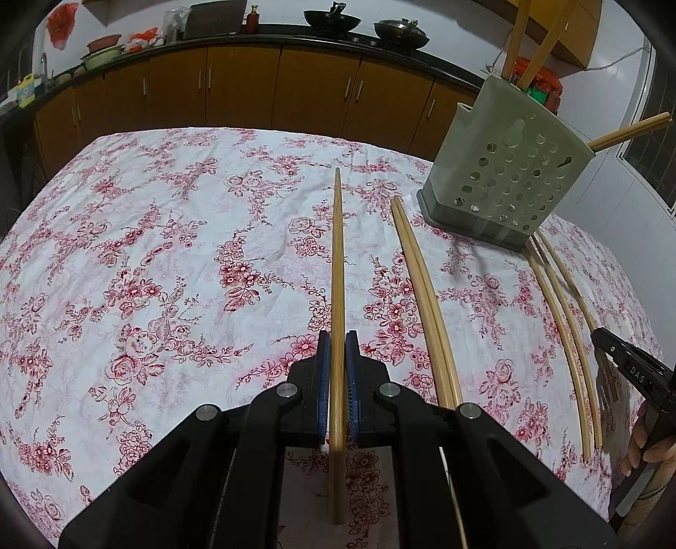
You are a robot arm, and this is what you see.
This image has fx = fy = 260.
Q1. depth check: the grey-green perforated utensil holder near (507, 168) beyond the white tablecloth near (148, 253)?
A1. Yes.

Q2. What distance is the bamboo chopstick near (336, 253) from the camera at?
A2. The camera is 168 millimetres from the bamboo chopstick near (336, 253).

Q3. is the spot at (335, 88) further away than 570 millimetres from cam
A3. Yes.

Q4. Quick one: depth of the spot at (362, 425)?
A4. The depth is 64 millimetres.

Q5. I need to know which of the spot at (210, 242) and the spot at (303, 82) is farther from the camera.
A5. The spot at (303, 82).

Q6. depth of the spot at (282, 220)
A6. The camera is 184 millimetres from the spot at (282, 220).

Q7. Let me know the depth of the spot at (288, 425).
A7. Somewhere near 64 millimetres.

